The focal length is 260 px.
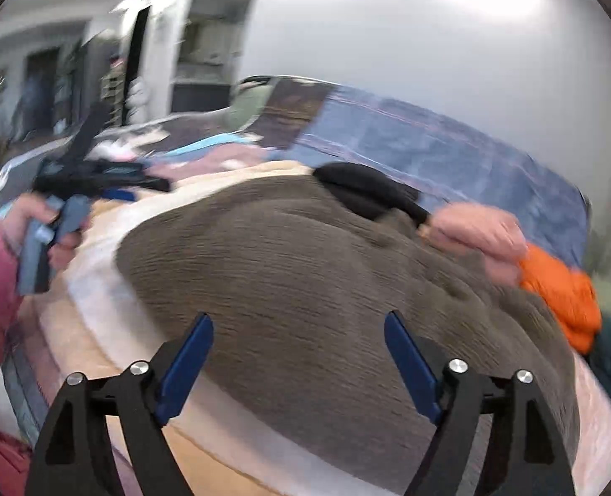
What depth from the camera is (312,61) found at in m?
1.364

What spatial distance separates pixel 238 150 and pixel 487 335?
0.955 m

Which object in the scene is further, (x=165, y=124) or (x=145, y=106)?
(x=145, y=106)

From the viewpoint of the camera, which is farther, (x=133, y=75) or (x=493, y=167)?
(x=133, y=75)

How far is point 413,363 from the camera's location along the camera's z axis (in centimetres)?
8.1

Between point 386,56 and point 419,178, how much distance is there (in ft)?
2.630

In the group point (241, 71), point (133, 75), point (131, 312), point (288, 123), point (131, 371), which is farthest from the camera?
point (133, 75)

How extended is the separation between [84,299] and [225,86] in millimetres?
3679

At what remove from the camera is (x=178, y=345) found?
83 millimetres

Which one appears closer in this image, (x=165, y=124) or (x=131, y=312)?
(x=131, y=312)

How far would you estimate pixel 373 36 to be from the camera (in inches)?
44.34

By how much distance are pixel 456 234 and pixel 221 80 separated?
394.4 centimetres

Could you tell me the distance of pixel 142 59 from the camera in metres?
2.267

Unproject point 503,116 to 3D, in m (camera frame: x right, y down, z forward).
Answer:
(1.075, -0.704, 0.946)

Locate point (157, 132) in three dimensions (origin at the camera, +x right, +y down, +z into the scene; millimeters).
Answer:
(-616, -481, 868)

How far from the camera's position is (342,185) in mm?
567

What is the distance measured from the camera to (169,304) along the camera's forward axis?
206 millimetres

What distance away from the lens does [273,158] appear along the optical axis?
37.70 inches

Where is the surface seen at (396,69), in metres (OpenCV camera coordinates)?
(0.524, -1.020, 1.148)

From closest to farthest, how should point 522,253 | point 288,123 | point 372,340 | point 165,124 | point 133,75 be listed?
point 372,340, point 522,253, point 165,124, point 288,123, point 133,75

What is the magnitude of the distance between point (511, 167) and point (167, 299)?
1407 millimetres

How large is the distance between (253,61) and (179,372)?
2.136m

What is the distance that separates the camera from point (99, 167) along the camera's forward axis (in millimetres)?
195
